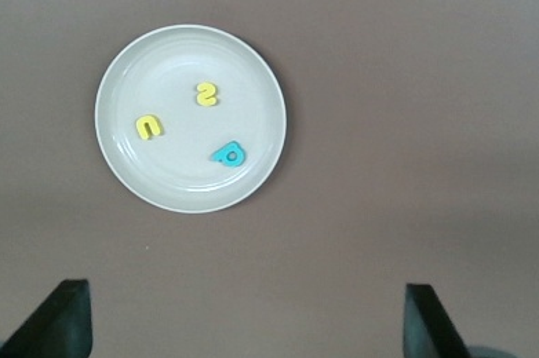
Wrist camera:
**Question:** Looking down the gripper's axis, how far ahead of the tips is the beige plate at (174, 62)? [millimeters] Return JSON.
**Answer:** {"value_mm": 406}

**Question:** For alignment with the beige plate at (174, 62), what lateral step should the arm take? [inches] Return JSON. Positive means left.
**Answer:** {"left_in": 4.1}

